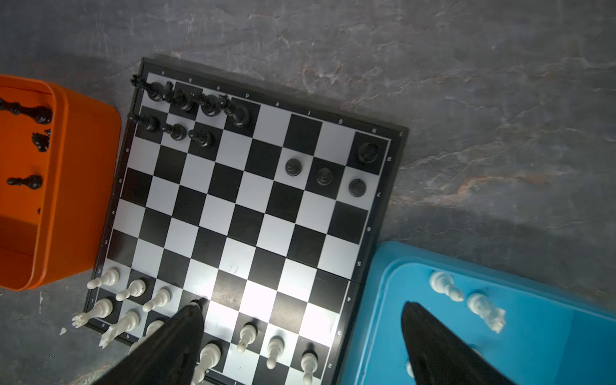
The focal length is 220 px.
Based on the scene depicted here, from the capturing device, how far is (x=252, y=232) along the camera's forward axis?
0.702 feet

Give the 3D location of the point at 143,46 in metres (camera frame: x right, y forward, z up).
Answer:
(-0.179, 0.245, 0.155)

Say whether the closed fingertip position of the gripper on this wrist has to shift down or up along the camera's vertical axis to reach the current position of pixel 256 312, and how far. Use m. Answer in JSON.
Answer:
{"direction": "down", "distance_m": 0.061}

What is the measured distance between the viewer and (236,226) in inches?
8.49

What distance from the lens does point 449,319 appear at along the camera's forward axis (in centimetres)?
20.6

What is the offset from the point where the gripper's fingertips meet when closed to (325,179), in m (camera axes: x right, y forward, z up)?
(0.023, 0.102, 0.061)

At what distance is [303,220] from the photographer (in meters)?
0.208

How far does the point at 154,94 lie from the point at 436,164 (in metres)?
0.285

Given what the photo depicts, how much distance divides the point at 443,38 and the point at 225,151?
23.6cm

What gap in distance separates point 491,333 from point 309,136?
24.4cm

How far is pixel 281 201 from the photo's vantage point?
0.210m

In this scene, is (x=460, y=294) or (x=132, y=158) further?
(x=132, y=158)

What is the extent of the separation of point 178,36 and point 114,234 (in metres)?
0.216

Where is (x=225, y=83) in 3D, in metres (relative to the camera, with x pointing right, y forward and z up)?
(-0.076, 0.216, 0.102)

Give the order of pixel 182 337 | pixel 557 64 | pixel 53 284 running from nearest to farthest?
1. pixel 182 337
2. pixel 557 64
3. pixel 53 284

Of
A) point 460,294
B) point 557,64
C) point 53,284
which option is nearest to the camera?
point 460,294

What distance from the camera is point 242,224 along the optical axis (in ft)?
0.705

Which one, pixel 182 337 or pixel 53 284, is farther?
pixel 53 284

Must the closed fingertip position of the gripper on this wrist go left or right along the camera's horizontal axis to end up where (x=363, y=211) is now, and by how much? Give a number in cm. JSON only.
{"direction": "right", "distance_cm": 5.9}

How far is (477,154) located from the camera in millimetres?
204

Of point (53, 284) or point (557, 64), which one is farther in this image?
point (53, 284)

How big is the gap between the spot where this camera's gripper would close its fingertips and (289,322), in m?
0.135

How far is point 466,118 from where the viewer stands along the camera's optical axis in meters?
0.205

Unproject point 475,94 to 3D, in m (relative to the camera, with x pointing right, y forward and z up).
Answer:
(0.165, 0.204, 0.087)

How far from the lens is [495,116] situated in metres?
0.202

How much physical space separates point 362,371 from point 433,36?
283 millimetres

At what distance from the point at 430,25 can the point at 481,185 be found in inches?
5.98
